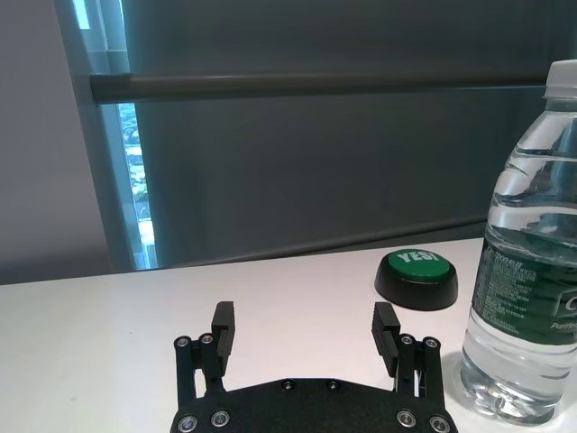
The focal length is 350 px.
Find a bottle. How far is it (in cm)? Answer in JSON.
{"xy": [519, 346], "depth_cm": 21.0}
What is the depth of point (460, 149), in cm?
94.9
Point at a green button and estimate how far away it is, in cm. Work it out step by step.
Position in the image: (417, 265)
Edges: (387, 260), (449, 269)
Apparent span = √((449 − 387)² + (269 − 260)²) = 63 px
Actual span ≈ 6.0 cm
Distance from the camera = focal length × actual span / apparent span = 350 × 6.0 / 63 = 33.3 cm
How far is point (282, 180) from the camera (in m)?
0.85
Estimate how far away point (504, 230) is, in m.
0.20
